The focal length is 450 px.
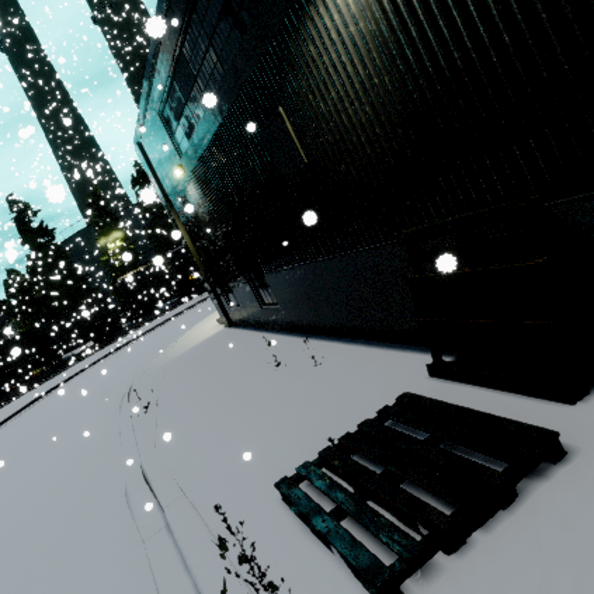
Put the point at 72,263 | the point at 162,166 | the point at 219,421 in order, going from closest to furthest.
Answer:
the point at 219,421 → the point at 162,166 → the point at 72,263

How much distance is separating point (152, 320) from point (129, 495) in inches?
1372

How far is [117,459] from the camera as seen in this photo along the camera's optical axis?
9424 millimetres

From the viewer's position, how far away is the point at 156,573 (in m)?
5.04

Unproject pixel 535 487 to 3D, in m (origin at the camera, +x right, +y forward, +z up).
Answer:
(1.78, 3.79, -1.45)

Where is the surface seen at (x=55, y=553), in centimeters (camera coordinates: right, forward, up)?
(-373, 664, -394)

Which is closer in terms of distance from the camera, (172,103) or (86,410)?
(172,103)

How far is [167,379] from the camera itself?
525 inches

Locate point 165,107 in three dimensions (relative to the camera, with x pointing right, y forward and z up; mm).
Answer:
(-3832, 12270, 5447)

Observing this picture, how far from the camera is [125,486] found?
25.4 ft

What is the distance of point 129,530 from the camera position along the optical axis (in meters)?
6.39

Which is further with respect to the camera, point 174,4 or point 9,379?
point 9,379

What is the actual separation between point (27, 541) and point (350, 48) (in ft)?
30.5

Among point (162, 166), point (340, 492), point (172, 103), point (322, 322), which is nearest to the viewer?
point (340, 492)

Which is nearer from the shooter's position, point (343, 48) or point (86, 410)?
point (343, 48)

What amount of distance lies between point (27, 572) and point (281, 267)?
727 cm

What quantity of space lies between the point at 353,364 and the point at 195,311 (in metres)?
25.9

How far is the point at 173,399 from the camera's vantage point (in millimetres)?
10963

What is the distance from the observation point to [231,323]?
16930 mm

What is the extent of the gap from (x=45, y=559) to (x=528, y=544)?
266 inches

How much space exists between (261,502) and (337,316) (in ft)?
15.5

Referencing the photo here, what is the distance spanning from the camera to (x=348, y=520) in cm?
431

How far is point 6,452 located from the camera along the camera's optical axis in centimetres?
1524
